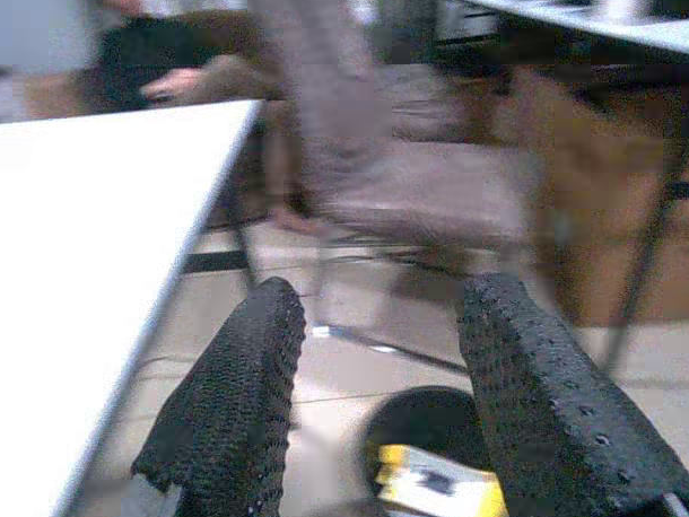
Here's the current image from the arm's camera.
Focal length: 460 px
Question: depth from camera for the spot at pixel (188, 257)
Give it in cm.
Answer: roughly 37.7 centimeters

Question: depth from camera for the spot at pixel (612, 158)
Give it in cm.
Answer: roughly 90.9 centimeters

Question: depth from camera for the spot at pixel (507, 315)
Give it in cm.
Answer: roughly 7.7 centimeters

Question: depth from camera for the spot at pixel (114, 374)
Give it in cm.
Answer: roughly 26.5 centimeters

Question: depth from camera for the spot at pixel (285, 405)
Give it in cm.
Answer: roughly 7.9 centimeters

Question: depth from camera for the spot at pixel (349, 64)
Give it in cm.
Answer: roughly 101.3 centimeters

